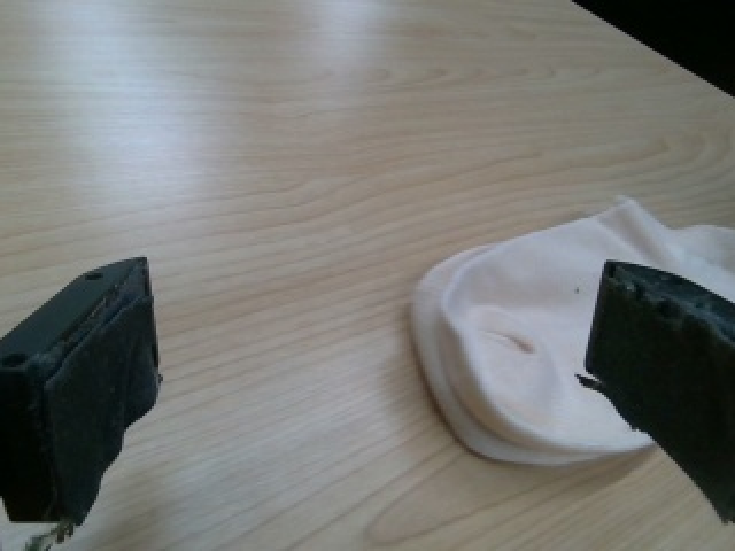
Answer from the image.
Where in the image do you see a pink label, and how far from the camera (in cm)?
not in this picture
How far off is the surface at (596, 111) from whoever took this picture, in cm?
37.0
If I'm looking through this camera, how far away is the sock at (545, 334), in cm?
18.2
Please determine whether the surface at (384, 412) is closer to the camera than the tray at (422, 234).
no tray visible
